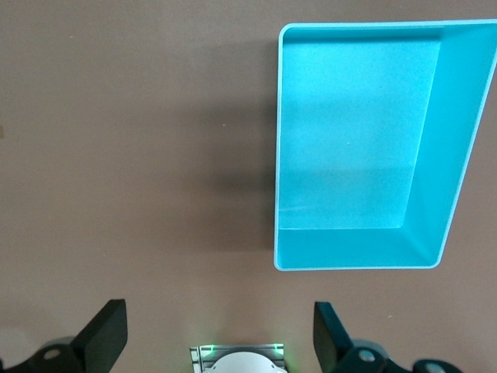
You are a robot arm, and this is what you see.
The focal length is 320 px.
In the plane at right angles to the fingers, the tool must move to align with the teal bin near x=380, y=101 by 21.2 centimetres right and 15.9 centimetres up.
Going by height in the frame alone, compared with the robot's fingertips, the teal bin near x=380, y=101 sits higher.
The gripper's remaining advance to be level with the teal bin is 31.6 centimetres.
